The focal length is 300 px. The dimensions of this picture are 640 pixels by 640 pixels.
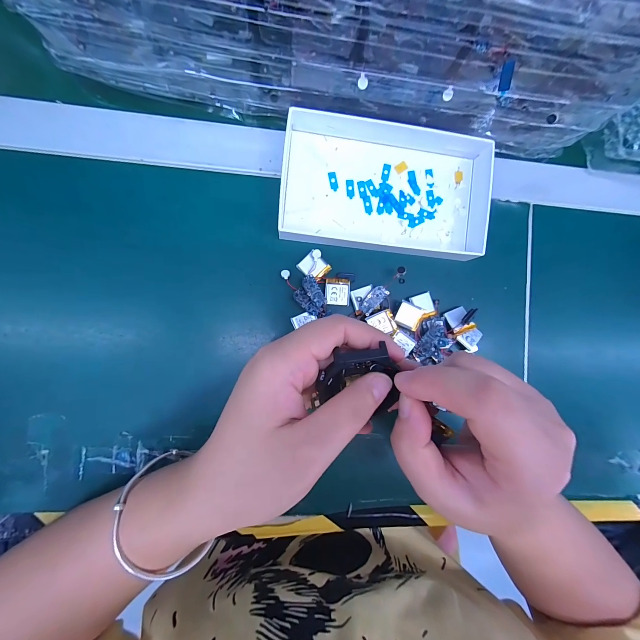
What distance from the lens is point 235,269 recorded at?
1.641 ft

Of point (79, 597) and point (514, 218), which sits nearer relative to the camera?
point (79, 597)

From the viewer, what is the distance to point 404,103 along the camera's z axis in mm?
247

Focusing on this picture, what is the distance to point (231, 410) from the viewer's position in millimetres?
147

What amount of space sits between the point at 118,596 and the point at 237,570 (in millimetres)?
90

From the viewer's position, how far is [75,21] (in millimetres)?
195

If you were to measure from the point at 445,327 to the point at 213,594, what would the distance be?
0.275 metres

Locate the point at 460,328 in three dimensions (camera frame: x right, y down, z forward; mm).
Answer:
(124, 7, 261)

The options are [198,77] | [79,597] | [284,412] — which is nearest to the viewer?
[284,412]

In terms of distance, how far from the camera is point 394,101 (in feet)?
0.811

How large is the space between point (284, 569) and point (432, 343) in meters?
0.222

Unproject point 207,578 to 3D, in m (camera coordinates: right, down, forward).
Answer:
(-0.091, 0.209, 0.238)

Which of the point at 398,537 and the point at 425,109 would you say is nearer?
the point at 425,109

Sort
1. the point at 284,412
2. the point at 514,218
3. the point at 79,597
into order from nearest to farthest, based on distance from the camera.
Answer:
the point at 284,412, the point at 79,597, the point at 514,218

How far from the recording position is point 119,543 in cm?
15.1

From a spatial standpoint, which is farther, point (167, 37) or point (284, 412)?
point (167, 37)

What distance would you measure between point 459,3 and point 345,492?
1.148 ft

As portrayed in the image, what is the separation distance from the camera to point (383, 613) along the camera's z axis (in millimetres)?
203

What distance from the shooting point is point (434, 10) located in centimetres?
17.8

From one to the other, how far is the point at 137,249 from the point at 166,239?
0.138 feet

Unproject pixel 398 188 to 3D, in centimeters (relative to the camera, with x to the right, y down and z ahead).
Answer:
(7.1, -11.9, 26.6)

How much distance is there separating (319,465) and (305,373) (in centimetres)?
4.2

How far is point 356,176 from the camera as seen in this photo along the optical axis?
10.31 inches
